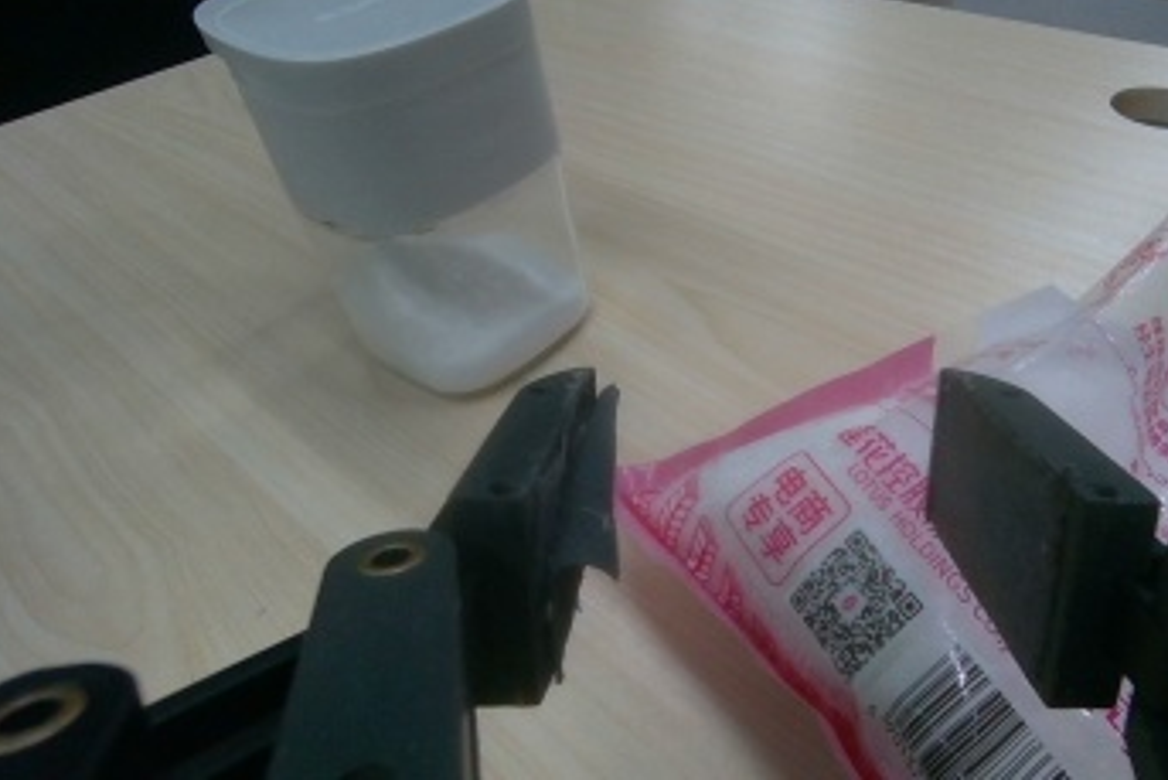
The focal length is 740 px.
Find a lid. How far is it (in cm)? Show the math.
Location: (335, 35)
Edge pixels: (202, 34), (529, 34)
Size in pixels = 529 - 202 = 327 px
Real size ≈ 8.6 cm
Depth = focal length * real size / size in pixels = 740 * 8.6 / 327 = 19.5 cm
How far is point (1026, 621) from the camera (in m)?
0.077
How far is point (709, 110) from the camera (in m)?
0.400
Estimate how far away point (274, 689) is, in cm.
6.4
